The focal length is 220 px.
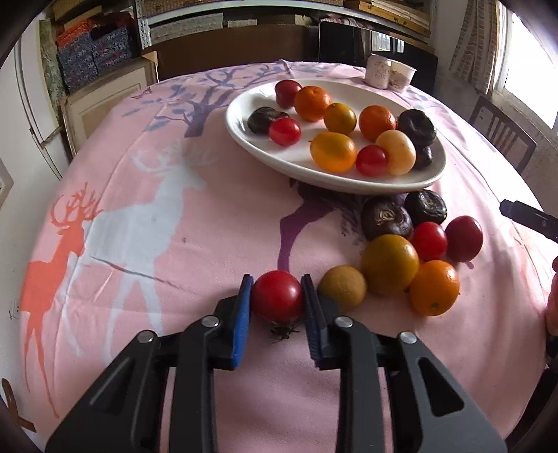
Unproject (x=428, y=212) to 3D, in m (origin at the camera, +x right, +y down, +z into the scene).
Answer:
(0.124, -0.014, 0.142)

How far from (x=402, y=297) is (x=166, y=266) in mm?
163

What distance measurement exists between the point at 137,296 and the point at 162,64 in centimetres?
121.2

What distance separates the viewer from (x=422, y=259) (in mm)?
129

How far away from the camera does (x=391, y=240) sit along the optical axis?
0.114 metres

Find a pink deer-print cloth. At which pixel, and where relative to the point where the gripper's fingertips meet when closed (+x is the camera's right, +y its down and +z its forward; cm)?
(146, 216), offset (-10.8, -4.6, 2.6)

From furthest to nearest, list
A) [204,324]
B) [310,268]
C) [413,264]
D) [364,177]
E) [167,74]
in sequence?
1. [167,74]
2. [364,177]
3. [310,268]
4. [413,264]
5. [204,324]

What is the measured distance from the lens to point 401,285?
10.7 cm

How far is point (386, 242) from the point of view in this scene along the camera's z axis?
11.4 centimetres

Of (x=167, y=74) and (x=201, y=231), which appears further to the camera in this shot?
(x=167, y=74)

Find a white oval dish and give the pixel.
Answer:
[244, 139]

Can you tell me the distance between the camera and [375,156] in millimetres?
163

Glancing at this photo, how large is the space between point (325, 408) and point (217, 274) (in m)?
0.106

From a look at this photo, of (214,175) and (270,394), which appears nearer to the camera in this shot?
(270,394)

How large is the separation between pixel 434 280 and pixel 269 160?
13.8 cm

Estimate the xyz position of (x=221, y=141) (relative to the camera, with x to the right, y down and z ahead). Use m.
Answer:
(-0.061, -0.098, 0.222)

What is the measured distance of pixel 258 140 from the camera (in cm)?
20.4

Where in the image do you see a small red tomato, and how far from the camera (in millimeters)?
(277,296), 104 millimeters

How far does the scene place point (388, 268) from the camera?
10.9cm

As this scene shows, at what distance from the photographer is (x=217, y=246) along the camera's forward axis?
0.145 meters
